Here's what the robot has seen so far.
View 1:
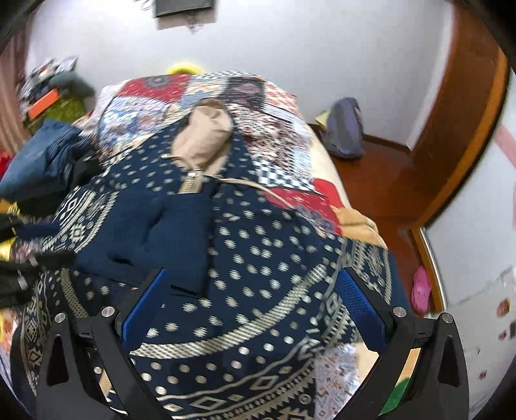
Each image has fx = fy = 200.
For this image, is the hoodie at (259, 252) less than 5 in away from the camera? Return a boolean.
false
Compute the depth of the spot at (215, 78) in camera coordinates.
Roughly 23.5 in.
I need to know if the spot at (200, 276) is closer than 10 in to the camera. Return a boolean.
true
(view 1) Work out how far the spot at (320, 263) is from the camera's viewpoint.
8.7 in, roughly.
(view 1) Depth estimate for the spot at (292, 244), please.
Approximately 10.2 in.
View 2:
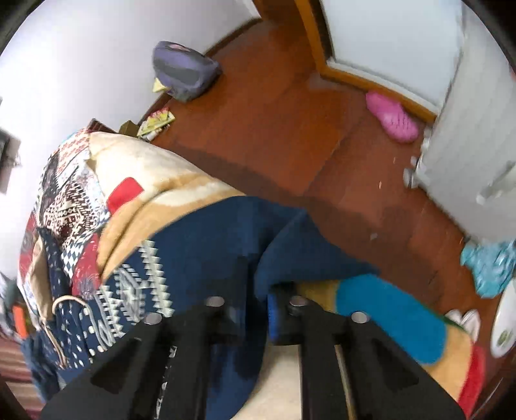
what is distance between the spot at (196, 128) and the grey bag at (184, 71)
roughly 15.7 in
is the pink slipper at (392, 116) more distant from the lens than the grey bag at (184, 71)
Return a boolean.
false
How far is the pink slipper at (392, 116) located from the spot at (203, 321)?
roughly 30.1 in
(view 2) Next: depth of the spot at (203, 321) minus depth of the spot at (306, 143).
Just about -23.2 in.
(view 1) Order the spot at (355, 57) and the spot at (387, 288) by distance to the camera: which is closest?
Going with the spot at (387, 288).
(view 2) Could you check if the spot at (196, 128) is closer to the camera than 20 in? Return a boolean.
false
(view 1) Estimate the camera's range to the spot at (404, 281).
The spot at (404, 281) sits about 27.6 in away.
